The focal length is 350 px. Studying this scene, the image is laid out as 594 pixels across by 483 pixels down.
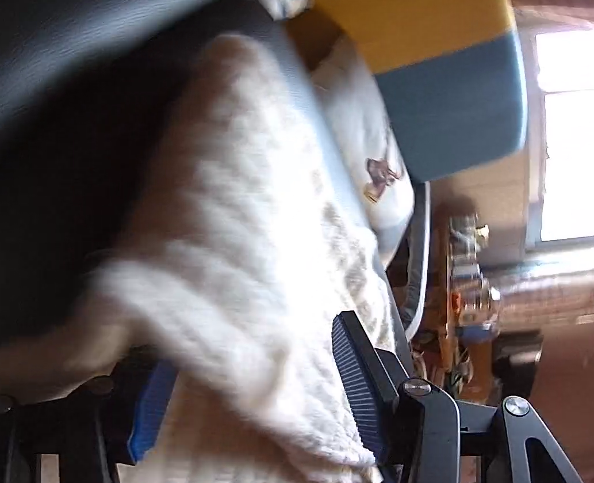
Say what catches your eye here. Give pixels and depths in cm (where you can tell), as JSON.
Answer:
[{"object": "cluttered table", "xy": [464, 280], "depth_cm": 125.9}, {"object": "sweater", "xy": [259, 280]}]

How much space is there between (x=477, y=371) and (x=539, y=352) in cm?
57.3

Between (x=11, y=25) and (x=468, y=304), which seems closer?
(x=11, y=25)

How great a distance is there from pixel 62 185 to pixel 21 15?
2.90 inches

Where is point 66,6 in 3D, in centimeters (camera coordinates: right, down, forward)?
(-9.5, -9.9, 10.1)

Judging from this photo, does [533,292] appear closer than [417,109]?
No

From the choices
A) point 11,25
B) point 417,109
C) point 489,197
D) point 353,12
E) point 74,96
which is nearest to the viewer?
point 11,25

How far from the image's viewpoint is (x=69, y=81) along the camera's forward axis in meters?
0.109

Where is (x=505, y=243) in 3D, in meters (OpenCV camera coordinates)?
(0.985, 0.023, 1.462)

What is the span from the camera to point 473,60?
681mm

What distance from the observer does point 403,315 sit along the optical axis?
775 mm

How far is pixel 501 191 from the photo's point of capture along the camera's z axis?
4.124 feet

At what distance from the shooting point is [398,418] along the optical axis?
7.8 centimetres

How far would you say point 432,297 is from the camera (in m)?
1.235

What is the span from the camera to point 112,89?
131 mm

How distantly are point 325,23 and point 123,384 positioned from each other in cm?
77.8

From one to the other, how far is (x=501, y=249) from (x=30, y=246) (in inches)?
69.21

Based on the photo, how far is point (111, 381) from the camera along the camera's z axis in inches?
2.98
